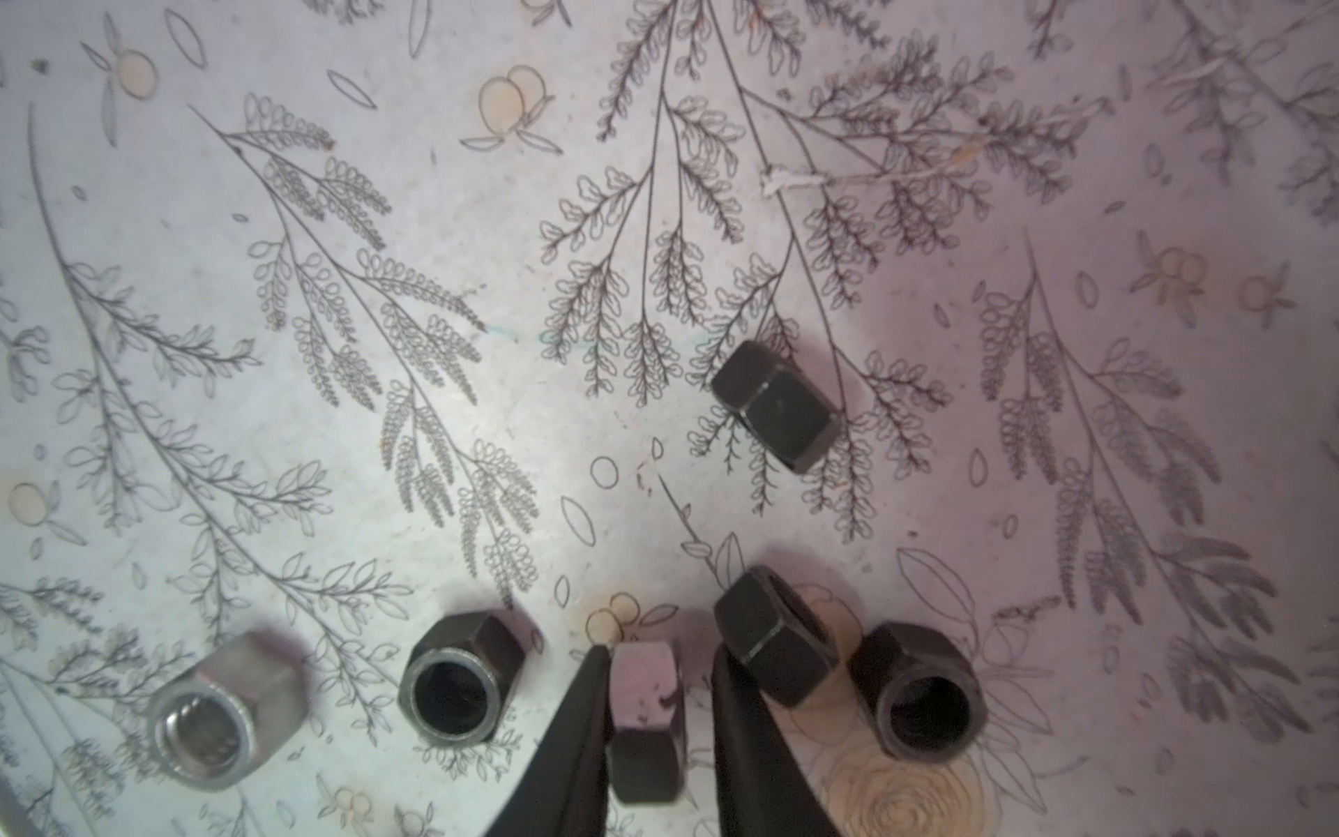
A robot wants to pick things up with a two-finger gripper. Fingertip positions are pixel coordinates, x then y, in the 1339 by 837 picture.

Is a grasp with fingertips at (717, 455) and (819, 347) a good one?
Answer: Yes

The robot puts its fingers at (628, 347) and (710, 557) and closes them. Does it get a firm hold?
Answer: No

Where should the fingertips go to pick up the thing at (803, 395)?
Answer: [[706, 472], [833, 331]]

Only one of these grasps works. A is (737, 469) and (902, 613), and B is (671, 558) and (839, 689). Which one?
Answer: B

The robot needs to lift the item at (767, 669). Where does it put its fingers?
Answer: [[711, 672], [829, 543]]

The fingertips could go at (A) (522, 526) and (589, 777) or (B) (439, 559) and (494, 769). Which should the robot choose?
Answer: B

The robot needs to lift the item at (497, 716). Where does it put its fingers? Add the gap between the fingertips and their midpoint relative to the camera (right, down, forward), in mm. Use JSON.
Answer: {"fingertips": [[386, 603], [558, 727]], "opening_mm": 44, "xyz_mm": [-40, 52, 100]}

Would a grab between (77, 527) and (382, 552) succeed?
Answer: No

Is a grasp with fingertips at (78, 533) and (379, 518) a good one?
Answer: No

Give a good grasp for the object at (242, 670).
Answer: [[172, 614], [312, 785]]

